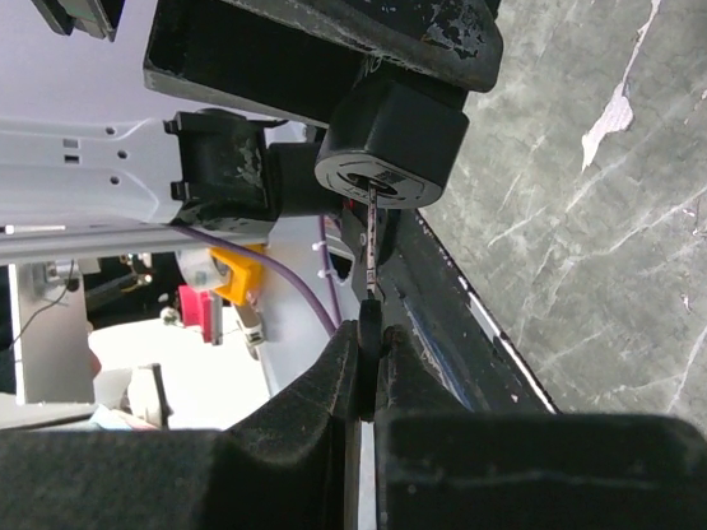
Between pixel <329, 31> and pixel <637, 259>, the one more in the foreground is pixel <329, 31>.
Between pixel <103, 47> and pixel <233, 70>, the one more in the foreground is pixel <233, 70>.
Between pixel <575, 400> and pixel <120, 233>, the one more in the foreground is pixel <575, 400>.
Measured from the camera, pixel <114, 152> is 37.4cm away.
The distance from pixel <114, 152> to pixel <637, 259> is 32.3cm.
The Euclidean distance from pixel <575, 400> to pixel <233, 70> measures 19.9cm.
